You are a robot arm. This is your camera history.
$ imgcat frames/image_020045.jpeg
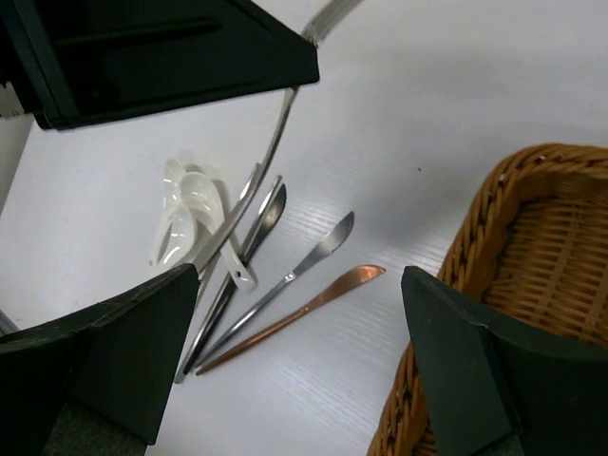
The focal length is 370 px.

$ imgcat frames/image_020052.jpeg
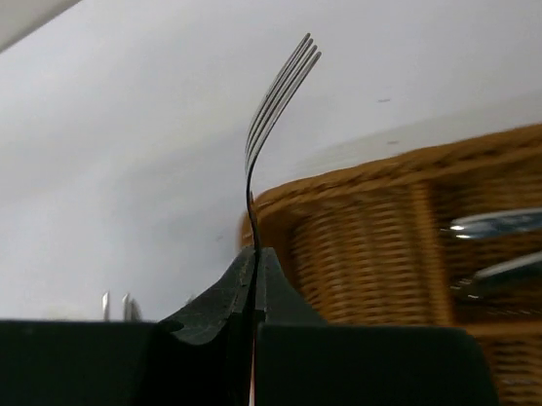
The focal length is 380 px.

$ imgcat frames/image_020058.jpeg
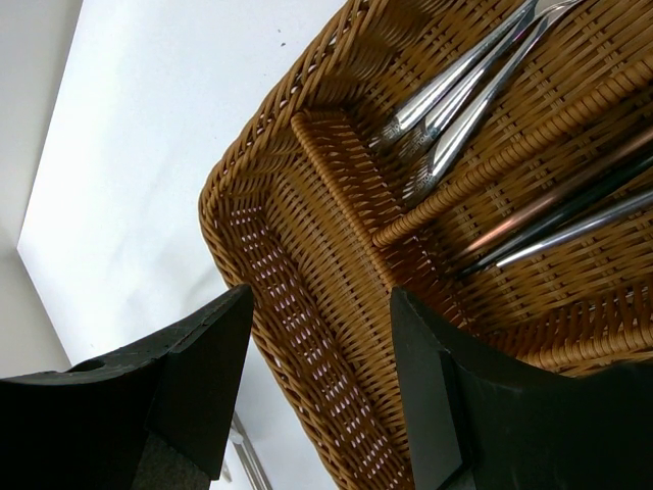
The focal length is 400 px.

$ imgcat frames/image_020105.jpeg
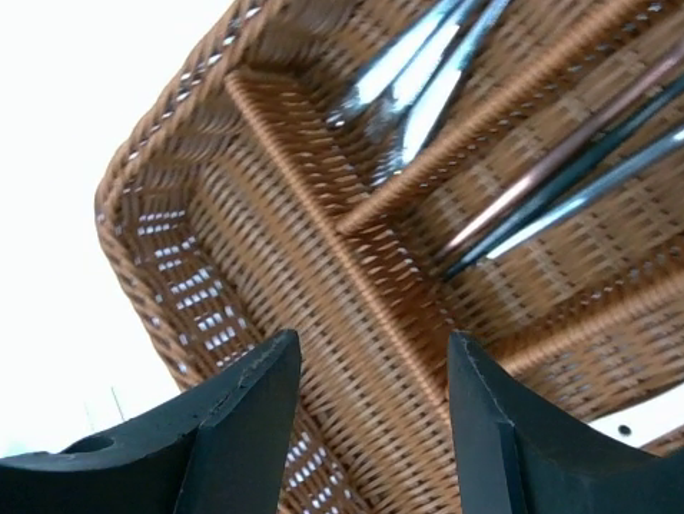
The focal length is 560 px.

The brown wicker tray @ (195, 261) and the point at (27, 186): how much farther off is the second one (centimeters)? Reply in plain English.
Estimated 10 centimetres.
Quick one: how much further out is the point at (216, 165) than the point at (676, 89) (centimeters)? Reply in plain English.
The point at (216, 165) is 12 centimetres farther back.
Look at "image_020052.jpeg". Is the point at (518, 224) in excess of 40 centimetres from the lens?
Nope
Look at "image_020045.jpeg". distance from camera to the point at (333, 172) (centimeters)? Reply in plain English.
The depth is 33 centimetres.
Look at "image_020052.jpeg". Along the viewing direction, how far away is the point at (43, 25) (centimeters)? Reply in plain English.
52 centimetres, roughly.
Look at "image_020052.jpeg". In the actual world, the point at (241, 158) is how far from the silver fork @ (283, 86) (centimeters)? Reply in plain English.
Around 7 centimetres.
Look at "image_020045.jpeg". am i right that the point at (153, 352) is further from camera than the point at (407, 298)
Nope
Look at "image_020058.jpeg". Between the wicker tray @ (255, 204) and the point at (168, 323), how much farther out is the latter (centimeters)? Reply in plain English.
About 18 centimetres further away.
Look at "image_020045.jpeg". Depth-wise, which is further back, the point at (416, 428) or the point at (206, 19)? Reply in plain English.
I'd go with the point at (416, 428).
